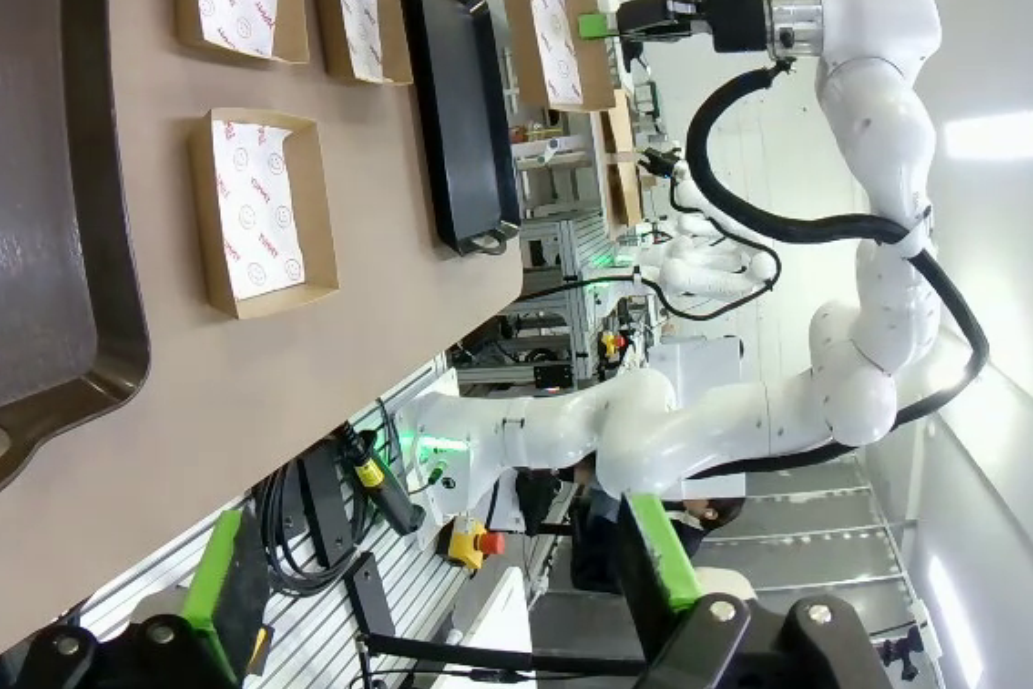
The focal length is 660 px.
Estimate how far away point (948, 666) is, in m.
2.207
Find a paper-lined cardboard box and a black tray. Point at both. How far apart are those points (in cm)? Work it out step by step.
Paper-lined cardboard box: pixel (276, 223), depth ~ 51.2 cm
Black tray: pixel (450, 26), depth ~ 88.7 cm
Difference across the image ~ 35.5 cm
Depth difference = 88.7 - 51.2 = 37.5 cm
Straight-line distance = sqrt(difference across the image**2 + depth difference**2) = sqrt(35.5**2 + 37.5**2) = 51.6 cm
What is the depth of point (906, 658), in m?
0.481
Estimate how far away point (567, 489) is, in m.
2.653
